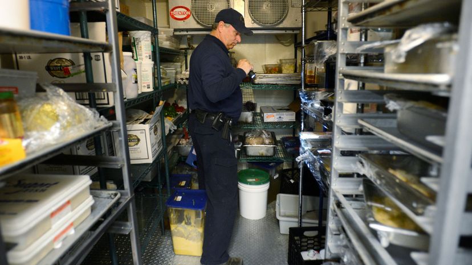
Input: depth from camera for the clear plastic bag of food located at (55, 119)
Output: ~1.18 m
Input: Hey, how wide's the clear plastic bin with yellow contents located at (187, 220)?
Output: ~0.24 m
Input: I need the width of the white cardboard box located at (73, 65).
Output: ~0.46 m
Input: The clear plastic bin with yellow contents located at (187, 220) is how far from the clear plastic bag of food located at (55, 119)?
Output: ~1.39 m
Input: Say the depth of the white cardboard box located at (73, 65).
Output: ~1.63 m
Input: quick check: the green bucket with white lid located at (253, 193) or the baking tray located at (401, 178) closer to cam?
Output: the baking tray
